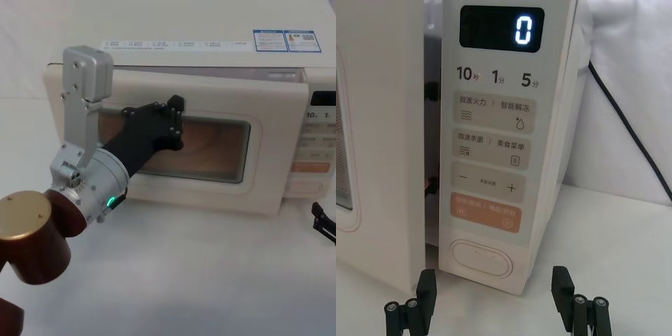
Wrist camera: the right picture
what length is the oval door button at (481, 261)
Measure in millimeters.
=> 56 millimeters
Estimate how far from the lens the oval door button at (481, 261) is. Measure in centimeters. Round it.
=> 25 centimeters
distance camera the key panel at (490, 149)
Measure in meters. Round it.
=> 0.21 meters
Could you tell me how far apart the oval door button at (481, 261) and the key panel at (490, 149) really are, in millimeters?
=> 102 millimeters
